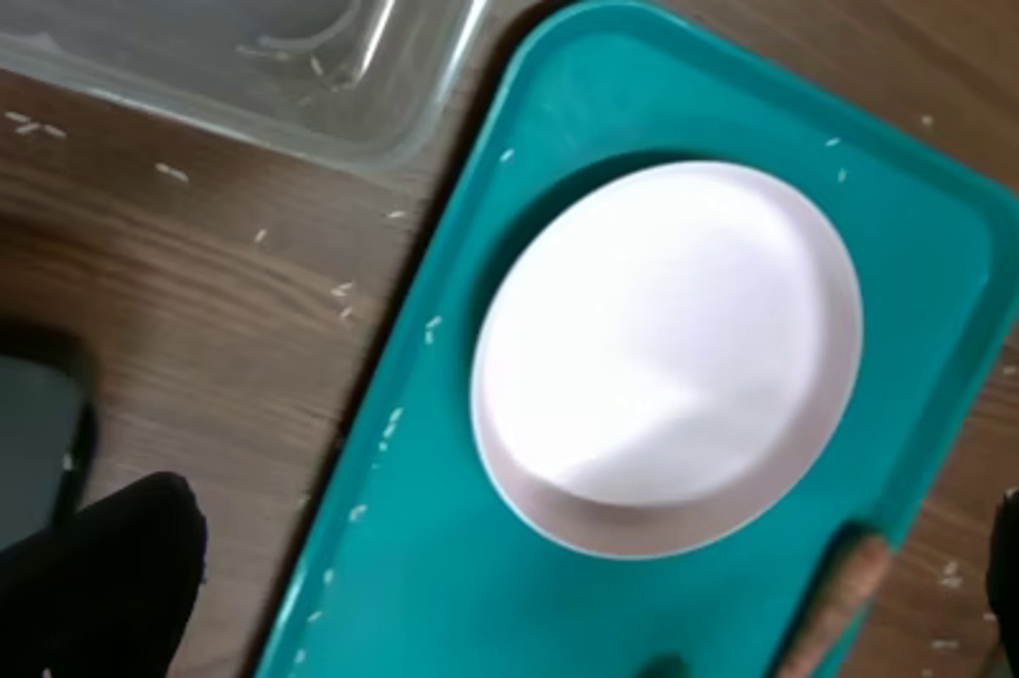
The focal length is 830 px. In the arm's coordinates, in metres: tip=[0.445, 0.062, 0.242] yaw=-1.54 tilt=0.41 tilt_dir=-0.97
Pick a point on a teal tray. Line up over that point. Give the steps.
Teal tray: at (434, 595)
Where the gripper would land: (377, 167)
Error right in the picture ≈ 0.014 m
Error up in the picture ≈ -0.198 m
Picture right, in the arm's axes = (cos(yaw), sin(yaw)) = (cos(-1.54), sin(-1.54)) = (0.031, -1.000)
Picture up, in the arm's axes = (-sin(yaw), cos(yaw)) = (1.000, 0.031)
Move = error right × picture right + error up × picture up = 0.014 × (0.031, -1.000) + (-0.198) × (1.000, 0.031) = (-0.198, -0.020) m
Goal = tip + move = (0.445, 0.062) + (-0.198, -0.020) = (0.247, 0.042) m
Distance to move = √((-0.198)² + (-0.020)²) = 0.199 m
Lined up already (within 0.02 m)? 0.199 ≥ 0.02, so no
